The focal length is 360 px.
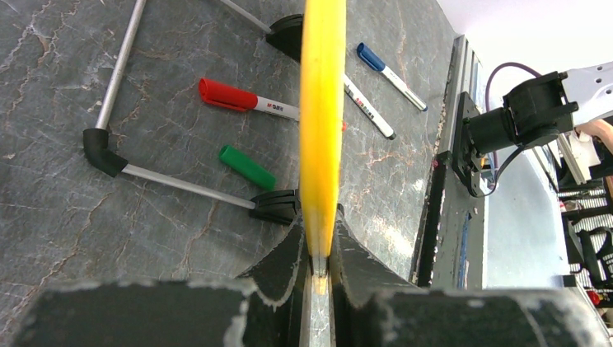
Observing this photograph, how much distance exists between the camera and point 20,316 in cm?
14.8

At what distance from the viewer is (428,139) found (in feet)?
1.543

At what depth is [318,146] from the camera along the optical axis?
7.4 centimetres

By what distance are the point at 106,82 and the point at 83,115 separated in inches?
0.96

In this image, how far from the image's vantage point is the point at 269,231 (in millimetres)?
246

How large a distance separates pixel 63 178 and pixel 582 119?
551mm

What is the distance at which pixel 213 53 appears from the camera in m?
0.255

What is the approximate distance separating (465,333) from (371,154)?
1.091 ft

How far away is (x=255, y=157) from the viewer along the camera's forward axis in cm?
25.4

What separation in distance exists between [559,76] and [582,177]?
113.7 centimetres

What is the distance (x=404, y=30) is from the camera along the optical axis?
1.705 ft

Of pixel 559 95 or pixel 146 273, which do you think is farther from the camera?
pixel 559 95

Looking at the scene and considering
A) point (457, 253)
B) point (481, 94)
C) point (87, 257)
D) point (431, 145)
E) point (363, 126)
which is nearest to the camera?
point (87, 257)

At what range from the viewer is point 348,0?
0.423 meters

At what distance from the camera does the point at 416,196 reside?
15.83 inches

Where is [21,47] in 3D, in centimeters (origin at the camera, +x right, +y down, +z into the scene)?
(-13.4, -6.0, 17.5)

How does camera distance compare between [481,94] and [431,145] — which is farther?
[481,94]

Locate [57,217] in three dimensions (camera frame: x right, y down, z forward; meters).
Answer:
(-0.112, 0.020, 0.166)

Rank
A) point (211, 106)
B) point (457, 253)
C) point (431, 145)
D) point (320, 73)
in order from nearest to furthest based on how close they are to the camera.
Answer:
1. point (320, 73)
2. point (211, 106)
3. point (457, 253)
4. point (431, 145)

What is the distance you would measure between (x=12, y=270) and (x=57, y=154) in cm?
5.3

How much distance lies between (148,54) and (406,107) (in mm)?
322

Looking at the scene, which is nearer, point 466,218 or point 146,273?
point 146,273

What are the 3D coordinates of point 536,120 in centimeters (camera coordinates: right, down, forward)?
(30.9, -7.1, 46.0)
